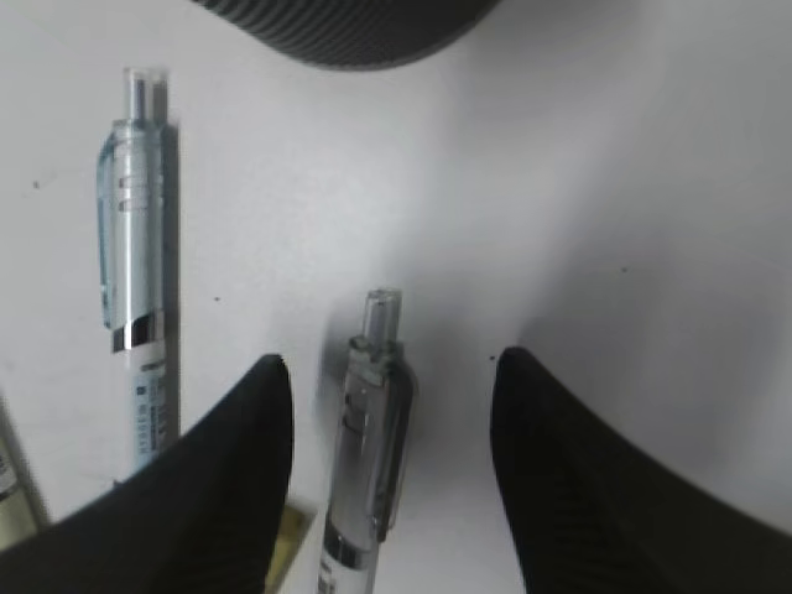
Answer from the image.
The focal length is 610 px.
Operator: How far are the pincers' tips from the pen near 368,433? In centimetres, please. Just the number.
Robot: 1.0
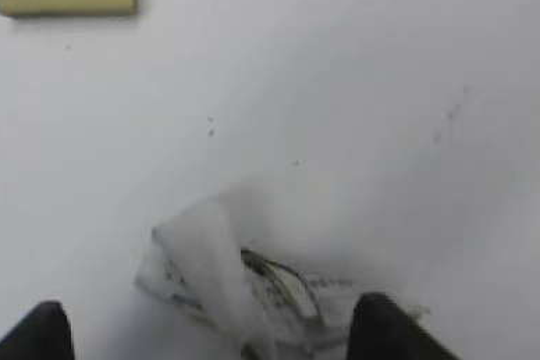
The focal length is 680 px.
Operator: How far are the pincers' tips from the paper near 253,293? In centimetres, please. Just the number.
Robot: 3.2
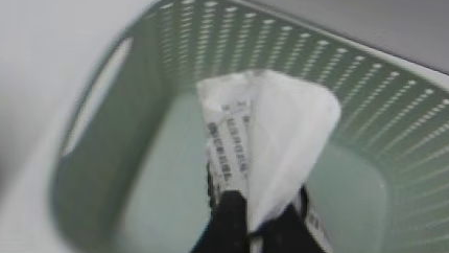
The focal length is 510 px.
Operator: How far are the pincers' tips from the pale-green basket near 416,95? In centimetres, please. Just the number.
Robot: 18.5
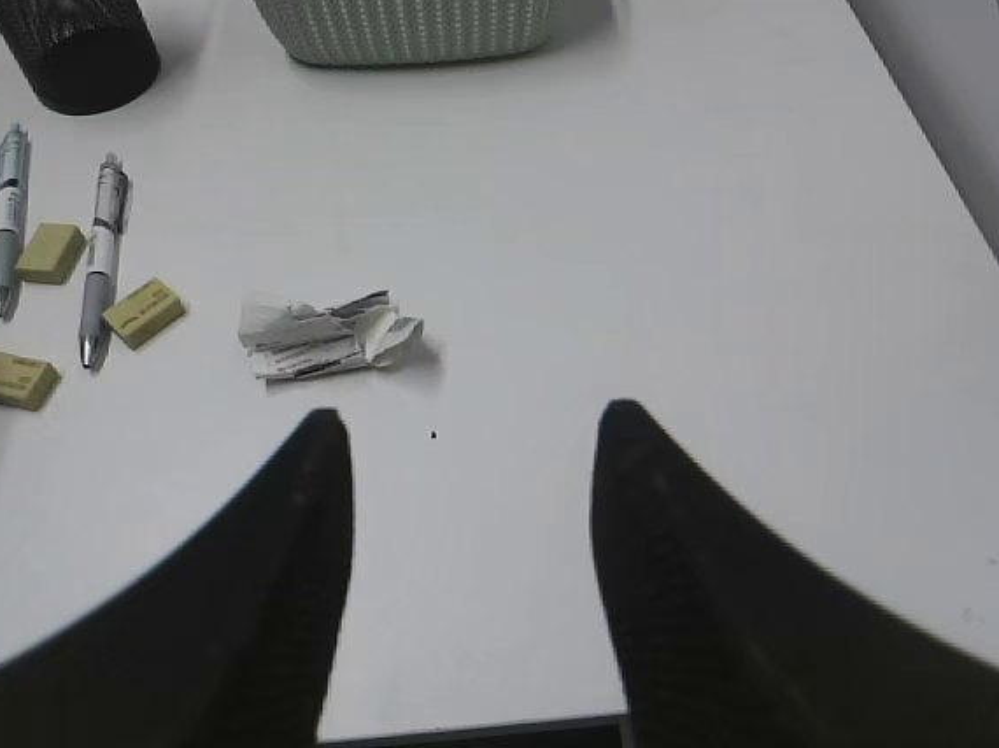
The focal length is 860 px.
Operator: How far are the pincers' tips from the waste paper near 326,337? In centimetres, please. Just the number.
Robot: 27.5
